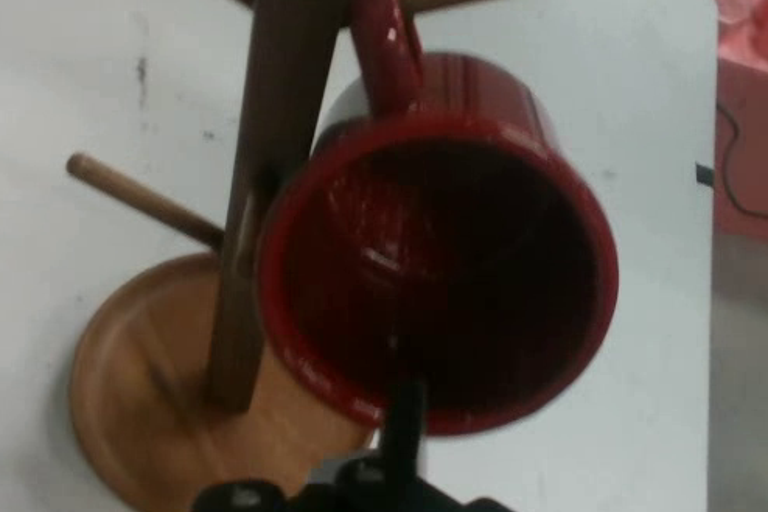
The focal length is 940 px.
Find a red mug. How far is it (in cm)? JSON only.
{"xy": [436, 249], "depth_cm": 34.1}
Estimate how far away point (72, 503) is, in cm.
43.2
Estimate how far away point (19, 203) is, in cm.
50.9
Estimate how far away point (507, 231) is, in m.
0.33
